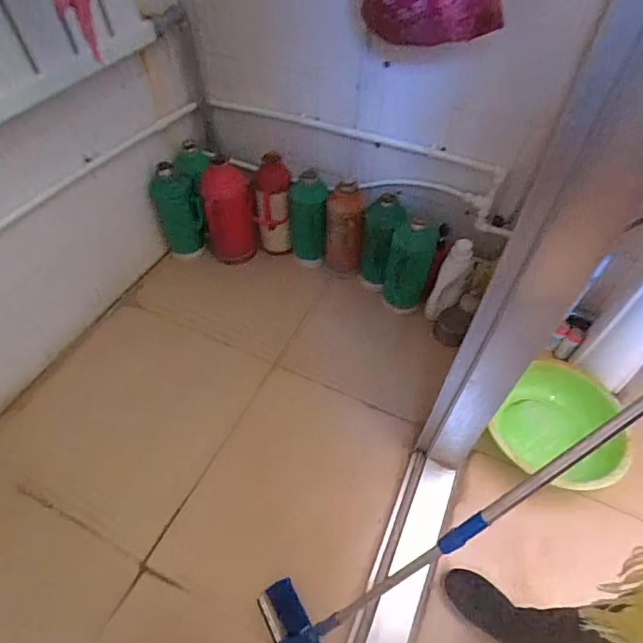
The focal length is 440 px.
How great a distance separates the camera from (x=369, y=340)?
1360mm

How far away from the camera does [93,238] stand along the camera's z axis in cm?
144.3

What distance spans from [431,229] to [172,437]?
101.7 centimetres

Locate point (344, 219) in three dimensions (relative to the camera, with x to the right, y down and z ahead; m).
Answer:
(0.070, -0.314, 1.343)

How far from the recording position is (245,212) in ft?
4.934

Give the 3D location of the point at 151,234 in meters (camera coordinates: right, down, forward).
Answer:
(-0.610, -0.313, 1.564)

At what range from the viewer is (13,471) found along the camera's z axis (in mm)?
1209

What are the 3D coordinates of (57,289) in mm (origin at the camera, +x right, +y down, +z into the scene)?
(-852, -103, 1404)

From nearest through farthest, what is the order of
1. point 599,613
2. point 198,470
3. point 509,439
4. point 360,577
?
point 599,613 → point 360,577 → point 509,439 → point 198,470

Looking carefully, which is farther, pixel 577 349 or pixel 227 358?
pixel 227 358

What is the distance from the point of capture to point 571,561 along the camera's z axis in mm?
1010

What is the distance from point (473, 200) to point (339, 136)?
0.461 metres

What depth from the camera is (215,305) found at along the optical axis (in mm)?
1480

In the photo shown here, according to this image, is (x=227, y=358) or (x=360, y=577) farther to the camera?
(x=227, y=358)

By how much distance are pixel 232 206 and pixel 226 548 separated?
1.056 meters

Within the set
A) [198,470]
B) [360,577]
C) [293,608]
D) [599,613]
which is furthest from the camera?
[198,470]

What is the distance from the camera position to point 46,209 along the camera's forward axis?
133.3 centimetres

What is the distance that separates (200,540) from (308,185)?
1.052 meters

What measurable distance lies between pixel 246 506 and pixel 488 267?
3.203ft

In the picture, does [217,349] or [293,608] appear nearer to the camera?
[293,608]

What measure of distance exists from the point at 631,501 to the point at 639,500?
0.019m

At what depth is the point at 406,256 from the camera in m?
1.323

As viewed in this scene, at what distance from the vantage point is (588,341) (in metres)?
1.221
